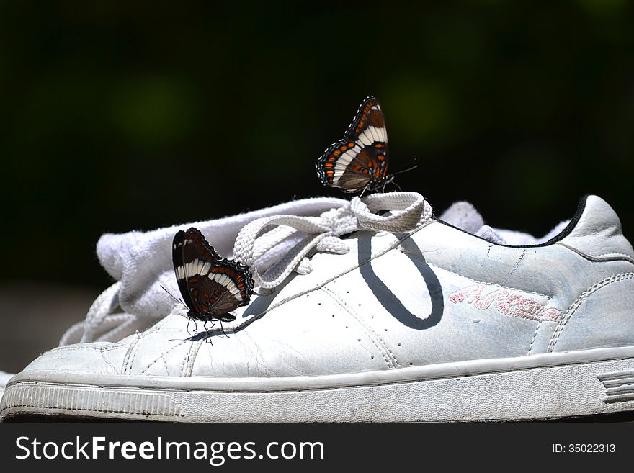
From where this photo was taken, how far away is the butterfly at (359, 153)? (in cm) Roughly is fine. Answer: 46 centimeters
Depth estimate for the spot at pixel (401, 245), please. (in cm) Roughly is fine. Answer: 45 centimeters
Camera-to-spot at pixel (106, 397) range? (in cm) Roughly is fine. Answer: 42 centimeters
